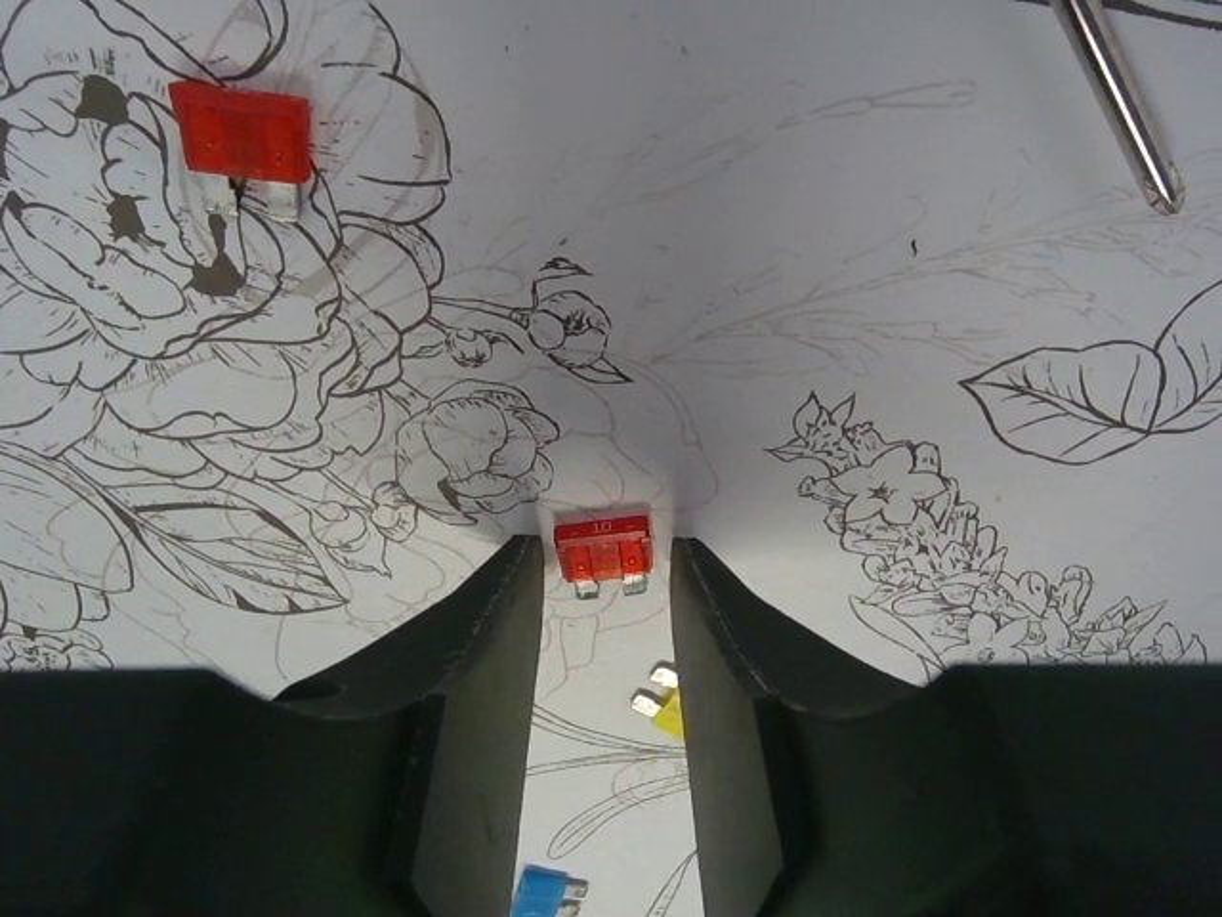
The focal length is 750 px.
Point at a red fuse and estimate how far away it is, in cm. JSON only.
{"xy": [608, 549], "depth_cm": 15.0}
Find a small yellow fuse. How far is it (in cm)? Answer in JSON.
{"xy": [659, 705], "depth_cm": 17.4}
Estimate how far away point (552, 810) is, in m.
0.19
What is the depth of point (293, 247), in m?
0.12
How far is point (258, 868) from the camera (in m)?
0.04
